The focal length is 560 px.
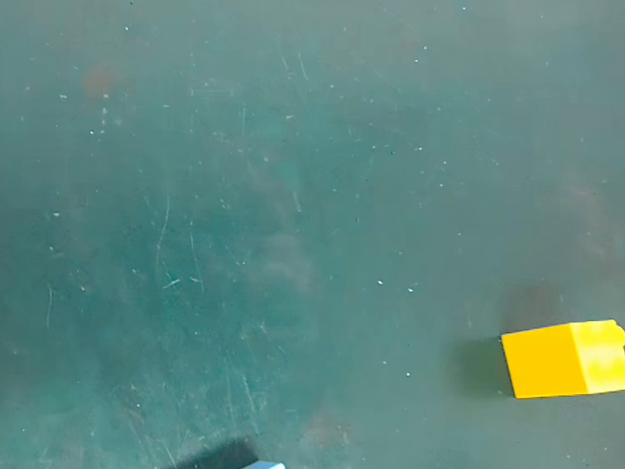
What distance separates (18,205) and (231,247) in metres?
0.100

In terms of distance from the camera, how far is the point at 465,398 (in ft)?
1.046

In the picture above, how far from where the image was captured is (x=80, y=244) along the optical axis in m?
0.224

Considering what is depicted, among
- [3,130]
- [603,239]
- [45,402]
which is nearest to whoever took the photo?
[45,402]

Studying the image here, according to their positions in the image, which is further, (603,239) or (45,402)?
(603,239)

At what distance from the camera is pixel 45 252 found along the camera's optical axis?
213 millimetres

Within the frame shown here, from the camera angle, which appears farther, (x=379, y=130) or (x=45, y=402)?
(x=379, y=130)

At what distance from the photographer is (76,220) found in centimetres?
22.5

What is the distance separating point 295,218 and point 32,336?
0.466 feet

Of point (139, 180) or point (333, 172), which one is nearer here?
point (139, 180)

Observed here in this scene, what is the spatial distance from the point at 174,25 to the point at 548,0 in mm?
291

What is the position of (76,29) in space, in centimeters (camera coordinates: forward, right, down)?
(25.3, -11.2, -9.4)

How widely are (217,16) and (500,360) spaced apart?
22.8 centimetres

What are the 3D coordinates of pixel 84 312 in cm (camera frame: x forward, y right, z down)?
(21.6, -9.4, 3.0)

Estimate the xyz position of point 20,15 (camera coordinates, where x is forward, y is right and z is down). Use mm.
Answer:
(238, -134, -98)

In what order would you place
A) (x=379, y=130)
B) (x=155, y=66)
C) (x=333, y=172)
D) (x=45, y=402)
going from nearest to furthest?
(x=45, y=402) < (x=155, y=66) < (x=333, y=172) < (x=379, y=130)

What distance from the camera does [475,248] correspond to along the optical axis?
1.165ft

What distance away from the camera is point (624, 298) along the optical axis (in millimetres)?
411

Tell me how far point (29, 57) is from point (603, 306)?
351mm

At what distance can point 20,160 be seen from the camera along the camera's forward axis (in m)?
0.218

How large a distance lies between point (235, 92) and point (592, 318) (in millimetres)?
244

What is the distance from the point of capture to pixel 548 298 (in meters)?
0.375

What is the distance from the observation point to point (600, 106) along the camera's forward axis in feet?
1.510
